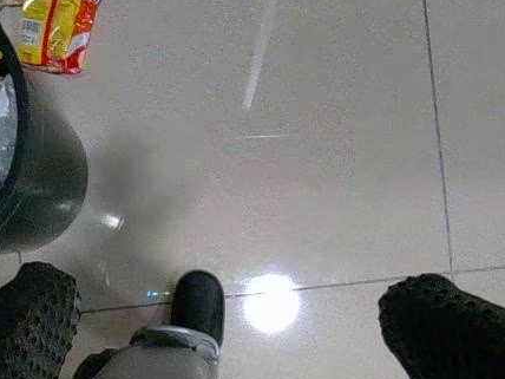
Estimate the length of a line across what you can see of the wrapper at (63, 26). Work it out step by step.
Real size ≈ 8.6 cm
Endpoints: (21, 14), (91, 34)
Size in pixels = sqrt((91 - 21)^2 + (34 - 14)^2) = 73 px
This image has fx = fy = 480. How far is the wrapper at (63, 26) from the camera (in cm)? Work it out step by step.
Depth = focal length * real size / size in pixels = 480 * 8.6 / 73 = 56.5 cm
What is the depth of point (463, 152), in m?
0.618
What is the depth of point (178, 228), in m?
0.627
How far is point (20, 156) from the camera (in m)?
0.394
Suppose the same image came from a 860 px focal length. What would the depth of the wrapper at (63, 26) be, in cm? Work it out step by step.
Depth = focal length * real size / size in pixels = 860 * 8.6 / 73 = 101.3 cm
